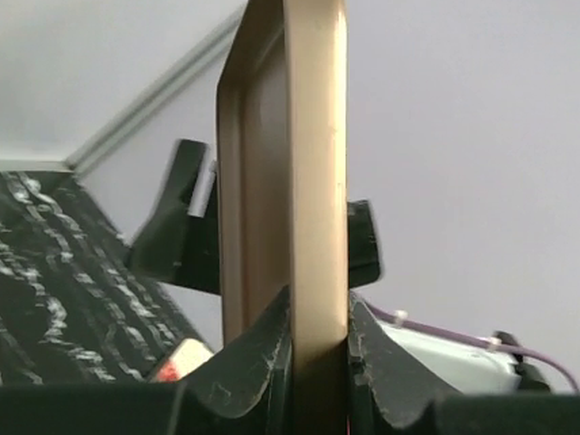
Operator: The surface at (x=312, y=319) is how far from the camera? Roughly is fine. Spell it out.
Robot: ten centimetres
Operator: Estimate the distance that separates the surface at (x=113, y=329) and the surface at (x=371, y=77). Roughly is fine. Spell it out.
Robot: fifty-three centimetres
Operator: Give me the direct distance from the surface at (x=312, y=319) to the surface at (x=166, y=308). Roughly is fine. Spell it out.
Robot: seventy-eight centimetres
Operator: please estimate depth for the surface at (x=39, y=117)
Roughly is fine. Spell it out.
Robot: seventy-five centimetres
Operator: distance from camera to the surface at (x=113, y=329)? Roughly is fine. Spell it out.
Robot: seventy centimetres
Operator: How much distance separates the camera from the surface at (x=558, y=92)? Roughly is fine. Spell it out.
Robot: seventy-seven centimetres
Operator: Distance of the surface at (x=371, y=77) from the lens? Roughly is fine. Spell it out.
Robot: eighty-three centimetres
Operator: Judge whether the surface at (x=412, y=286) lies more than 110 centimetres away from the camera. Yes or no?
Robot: no
